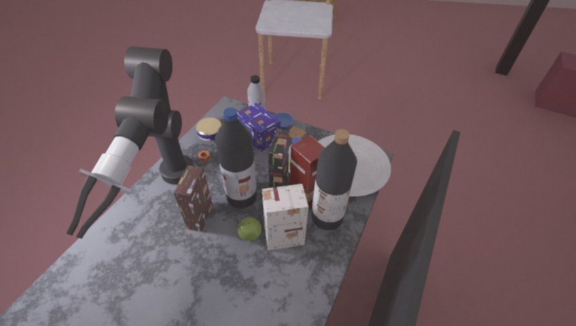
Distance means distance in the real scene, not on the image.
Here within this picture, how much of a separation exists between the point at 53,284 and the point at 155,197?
1.015 ft

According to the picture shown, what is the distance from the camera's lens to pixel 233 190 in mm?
910

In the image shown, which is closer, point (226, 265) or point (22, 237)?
point (226, 265)

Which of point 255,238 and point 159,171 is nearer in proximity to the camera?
point 255,238

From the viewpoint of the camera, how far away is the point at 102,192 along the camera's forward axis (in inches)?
69.12

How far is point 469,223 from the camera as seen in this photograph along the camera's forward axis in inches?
65.65

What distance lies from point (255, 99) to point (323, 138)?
0.26m

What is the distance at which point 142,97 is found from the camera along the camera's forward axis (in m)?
0.72

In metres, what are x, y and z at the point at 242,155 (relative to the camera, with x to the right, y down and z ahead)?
(-0.107, -0.017, 0.819)

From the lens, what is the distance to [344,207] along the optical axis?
87.4 centimetres

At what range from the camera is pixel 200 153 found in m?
1.08

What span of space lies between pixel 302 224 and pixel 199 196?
0.26 meters

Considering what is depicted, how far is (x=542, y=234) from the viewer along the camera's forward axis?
1.63 m

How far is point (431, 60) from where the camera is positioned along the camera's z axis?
2648mm

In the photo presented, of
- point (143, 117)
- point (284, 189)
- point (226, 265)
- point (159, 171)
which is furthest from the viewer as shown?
point (159, 171)

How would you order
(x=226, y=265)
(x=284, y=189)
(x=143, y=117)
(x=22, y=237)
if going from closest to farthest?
(x=143, y=117)
(x=284, y=189)
(x=226, y=265)
(x=22, y=237)

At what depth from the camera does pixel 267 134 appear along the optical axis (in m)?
1.08

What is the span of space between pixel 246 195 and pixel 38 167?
1540 mm

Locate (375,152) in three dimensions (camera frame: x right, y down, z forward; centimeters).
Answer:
(28.0, -3.4, 110.2)

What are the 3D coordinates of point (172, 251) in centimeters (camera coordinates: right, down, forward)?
(-29.3, 22.5, 87.8)

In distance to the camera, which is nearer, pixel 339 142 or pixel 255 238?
pixel 339 142

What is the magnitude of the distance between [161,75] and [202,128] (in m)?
0.36

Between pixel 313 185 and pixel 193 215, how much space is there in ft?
1.03
